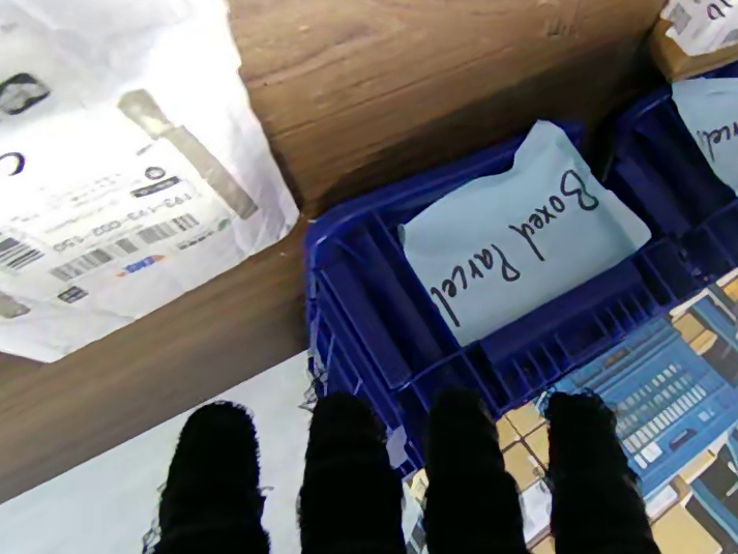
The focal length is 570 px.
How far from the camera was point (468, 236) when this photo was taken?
12.27 inches

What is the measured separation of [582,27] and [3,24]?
0.251 meters

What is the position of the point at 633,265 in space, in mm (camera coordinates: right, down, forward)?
(150, -7, 302)

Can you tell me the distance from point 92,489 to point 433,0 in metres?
0.499

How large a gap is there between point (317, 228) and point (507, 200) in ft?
0.360

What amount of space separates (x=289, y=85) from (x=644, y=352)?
0.499 metres

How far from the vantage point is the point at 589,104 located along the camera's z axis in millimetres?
365

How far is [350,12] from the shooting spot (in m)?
0.205

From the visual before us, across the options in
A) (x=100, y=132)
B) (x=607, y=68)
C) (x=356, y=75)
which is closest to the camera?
(x=100, y=132)

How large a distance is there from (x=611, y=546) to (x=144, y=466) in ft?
1.715

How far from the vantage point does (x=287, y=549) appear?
0.525 m

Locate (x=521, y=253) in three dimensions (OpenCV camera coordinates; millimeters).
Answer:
(86, -14, 311)

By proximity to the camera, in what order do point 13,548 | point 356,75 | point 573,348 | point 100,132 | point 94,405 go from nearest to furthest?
point 100,132 → point 356,75 → point 573,348 → point 94,405 → point 13,548

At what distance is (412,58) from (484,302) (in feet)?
0.419

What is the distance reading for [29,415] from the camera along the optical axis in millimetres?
367

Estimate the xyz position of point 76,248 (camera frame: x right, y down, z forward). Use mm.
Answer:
(-97, -9, 208)

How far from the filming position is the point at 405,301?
291 mm

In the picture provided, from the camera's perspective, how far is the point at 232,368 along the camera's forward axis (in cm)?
48.7

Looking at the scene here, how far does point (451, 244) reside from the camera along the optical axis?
309mm

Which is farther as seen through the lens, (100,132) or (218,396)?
(218,396)

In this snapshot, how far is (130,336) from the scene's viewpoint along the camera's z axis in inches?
13.28

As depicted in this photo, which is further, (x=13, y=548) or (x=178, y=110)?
(x=13, y=548)

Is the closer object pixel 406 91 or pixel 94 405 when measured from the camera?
pixel 406 91
